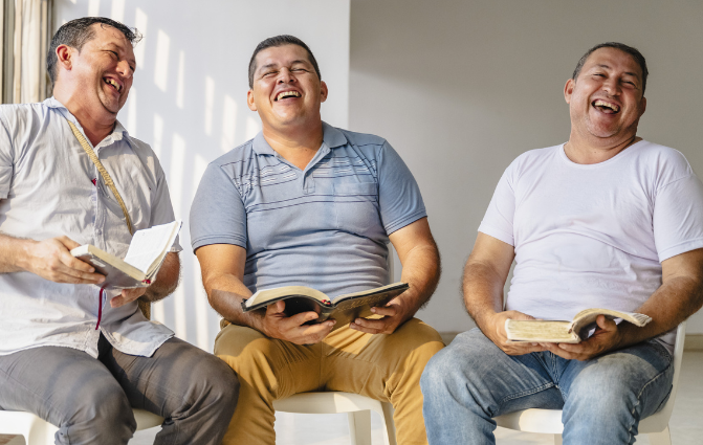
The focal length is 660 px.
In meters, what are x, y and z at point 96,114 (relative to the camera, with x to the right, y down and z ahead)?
(-0.69, -0.29, 1.78)

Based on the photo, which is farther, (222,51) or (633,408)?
(222,51)

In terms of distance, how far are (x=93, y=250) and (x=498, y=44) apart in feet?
16.7

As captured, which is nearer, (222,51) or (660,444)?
(660,444)

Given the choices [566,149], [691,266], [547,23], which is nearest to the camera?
[691,266]

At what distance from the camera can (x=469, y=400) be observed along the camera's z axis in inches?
58.7

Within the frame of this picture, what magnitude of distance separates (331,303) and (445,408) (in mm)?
372

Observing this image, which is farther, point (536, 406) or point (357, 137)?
point (357, 137)

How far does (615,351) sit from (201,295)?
226 cm

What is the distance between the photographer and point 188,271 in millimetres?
3287

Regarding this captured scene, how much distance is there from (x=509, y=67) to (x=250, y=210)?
437 cm

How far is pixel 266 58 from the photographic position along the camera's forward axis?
201 cm

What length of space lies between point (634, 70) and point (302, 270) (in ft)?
3.55

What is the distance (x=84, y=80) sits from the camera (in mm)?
1764

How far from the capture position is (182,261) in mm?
3252

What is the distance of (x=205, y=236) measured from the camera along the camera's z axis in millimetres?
1849

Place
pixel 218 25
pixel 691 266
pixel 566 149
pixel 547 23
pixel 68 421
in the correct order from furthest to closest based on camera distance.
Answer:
pixel 547 23, pixel 218 25, pixel 566 149, pixel 691 266, pixel 68 421

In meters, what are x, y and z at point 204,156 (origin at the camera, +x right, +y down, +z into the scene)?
(-0.73, -0.33, 3.28)

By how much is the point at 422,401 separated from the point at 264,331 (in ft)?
1.40

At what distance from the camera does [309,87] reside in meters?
1.98

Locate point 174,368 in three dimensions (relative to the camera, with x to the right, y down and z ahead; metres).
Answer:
(-0.42, 0.34, 1.55)

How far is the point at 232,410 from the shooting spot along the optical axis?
5.03 ft

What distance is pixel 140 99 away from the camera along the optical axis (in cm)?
325
